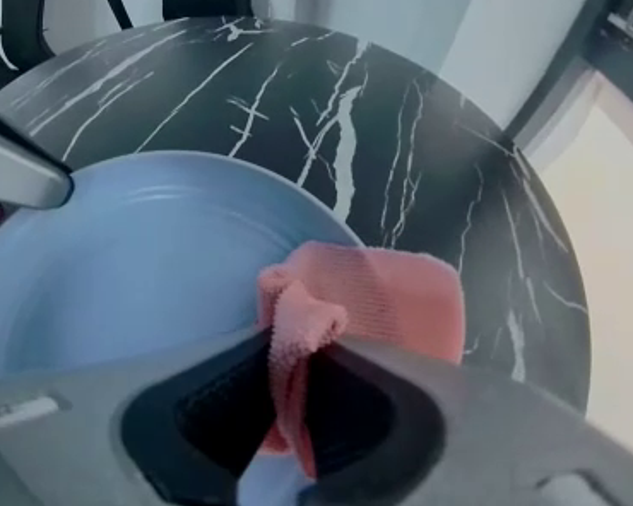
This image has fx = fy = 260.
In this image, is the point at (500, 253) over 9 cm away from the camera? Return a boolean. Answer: true
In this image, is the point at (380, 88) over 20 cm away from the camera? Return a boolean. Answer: true
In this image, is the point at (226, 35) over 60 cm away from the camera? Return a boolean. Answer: false
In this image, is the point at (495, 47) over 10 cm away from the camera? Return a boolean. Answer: true
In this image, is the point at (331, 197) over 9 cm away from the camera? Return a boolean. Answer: true
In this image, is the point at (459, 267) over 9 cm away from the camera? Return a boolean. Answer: true
